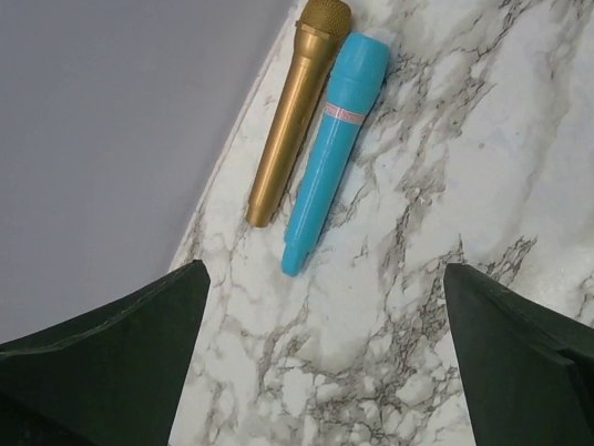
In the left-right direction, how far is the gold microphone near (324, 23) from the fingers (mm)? Left by 14 millimeters
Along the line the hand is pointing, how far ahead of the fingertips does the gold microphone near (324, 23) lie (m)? Roughly 0.299 meters
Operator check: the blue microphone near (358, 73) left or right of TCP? Right
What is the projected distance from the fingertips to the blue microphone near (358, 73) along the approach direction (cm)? Roughly 24.8 centimeters
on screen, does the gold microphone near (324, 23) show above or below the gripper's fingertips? Above
